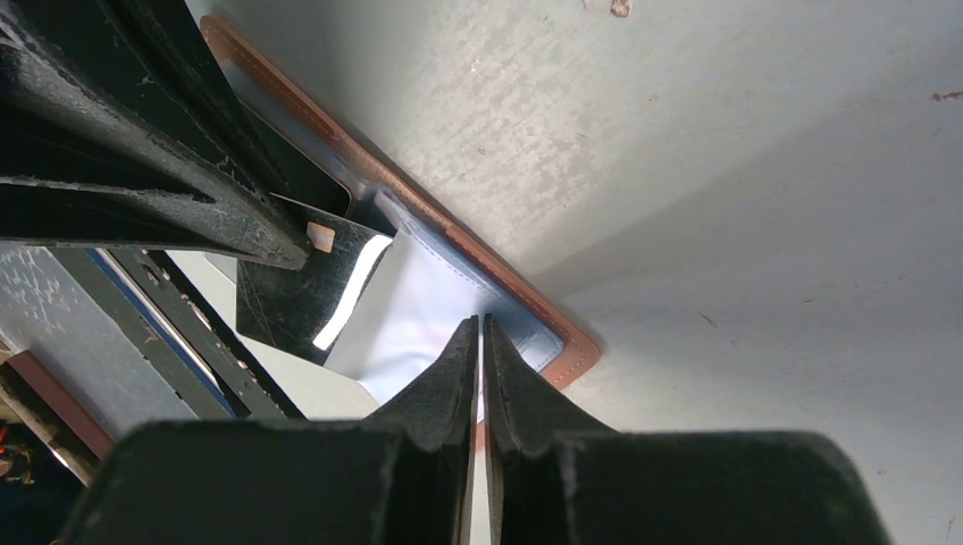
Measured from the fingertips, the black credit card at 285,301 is 0.073 metres away.
